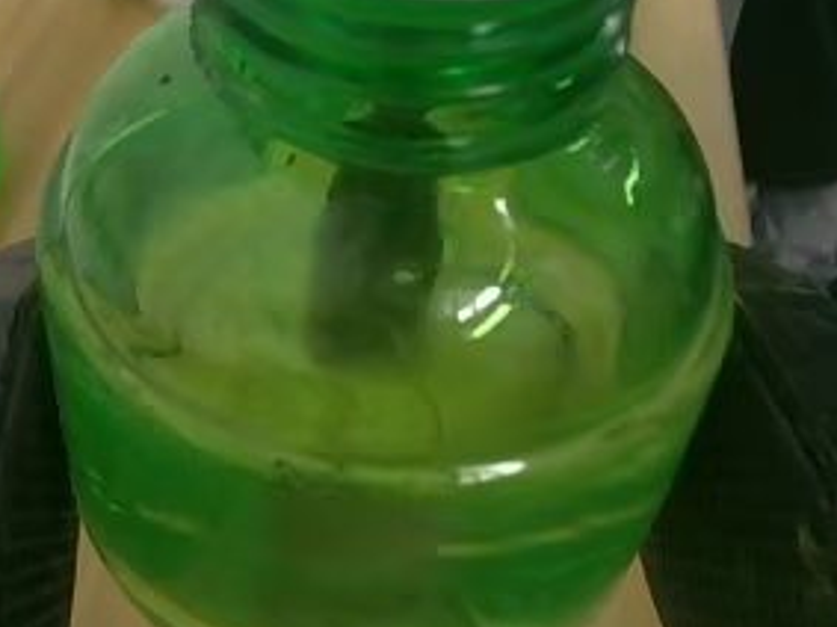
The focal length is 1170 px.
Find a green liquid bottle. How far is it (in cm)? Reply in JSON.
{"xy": [383, 522], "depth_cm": 6.7}
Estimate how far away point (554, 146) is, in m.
0.065
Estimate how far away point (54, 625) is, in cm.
7.5
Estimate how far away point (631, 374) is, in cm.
6.6
